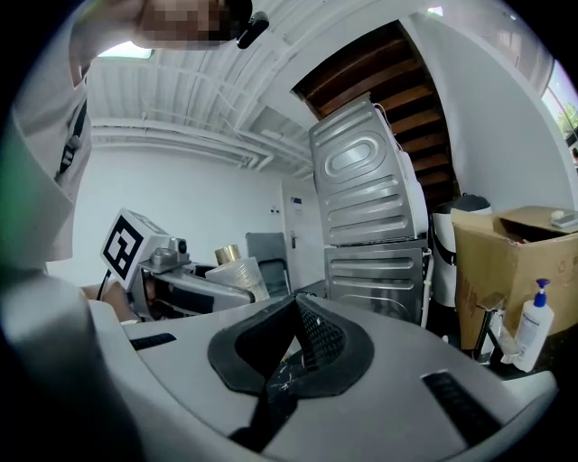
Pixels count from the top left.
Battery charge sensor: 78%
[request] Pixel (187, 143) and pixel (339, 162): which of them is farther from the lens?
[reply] pixel (187, 143)
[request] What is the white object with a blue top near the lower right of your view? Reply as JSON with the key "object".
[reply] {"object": "pump bottle"}
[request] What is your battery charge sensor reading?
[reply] My battery charge sensor reads 78%.
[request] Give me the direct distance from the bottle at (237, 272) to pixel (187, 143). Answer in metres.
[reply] 2.20
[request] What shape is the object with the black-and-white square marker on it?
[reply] It is shaped like a cube.
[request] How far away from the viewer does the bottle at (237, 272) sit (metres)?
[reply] 0.14
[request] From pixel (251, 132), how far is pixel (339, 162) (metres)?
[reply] 1.39
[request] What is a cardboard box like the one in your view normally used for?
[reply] It is normally used for storing or shipping things.
